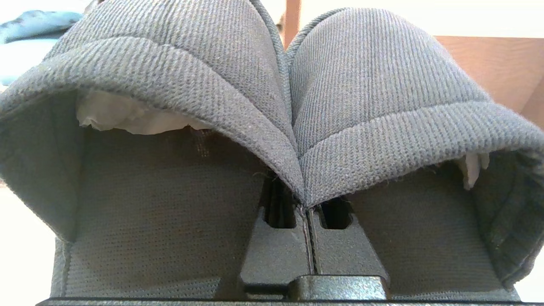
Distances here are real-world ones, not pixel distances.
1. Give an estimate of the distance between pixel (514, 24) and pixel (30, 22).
1.207 m
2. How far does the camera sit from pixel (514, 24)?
0.611 m
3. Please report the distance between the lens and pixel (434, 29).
0.614 m
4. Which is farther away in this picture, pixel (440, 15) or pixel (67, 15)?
pixel (67, 15)
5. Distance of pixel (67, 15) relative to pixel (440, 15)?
0.949 m
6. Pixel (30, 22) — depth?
0.740 m
